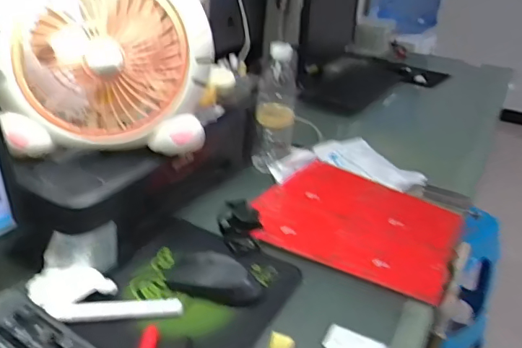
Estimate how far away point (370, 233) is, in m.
0.748
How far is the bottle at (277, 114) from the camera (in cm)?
85.8
